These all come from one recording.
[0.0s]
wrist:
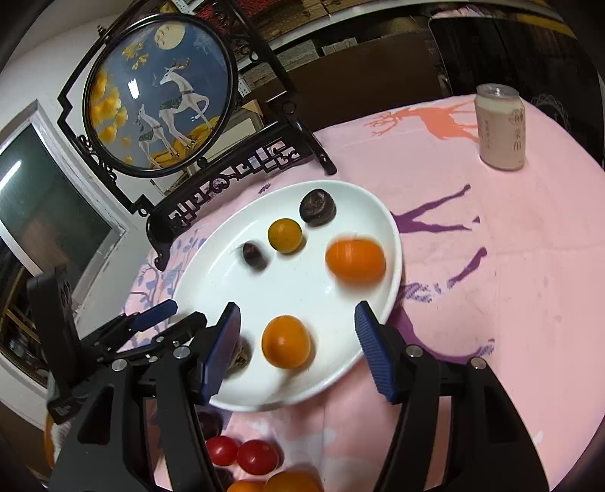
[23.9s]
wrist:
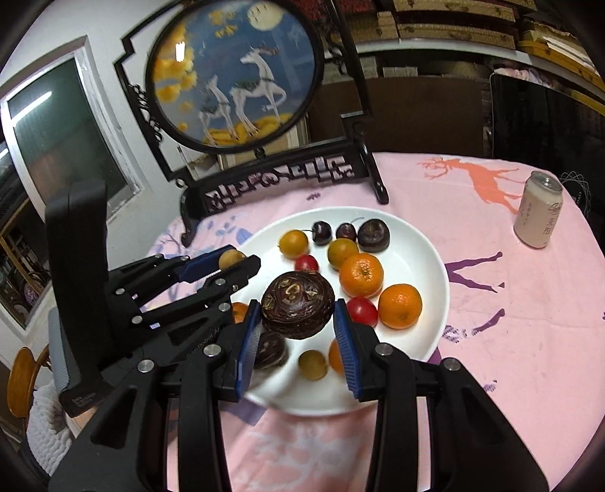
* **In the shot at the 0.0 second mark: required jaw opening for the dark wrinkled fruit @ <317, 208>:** 4.0 centimetres
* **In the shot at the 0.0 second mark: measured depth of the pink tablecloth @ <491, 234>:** 14.8 centimetres
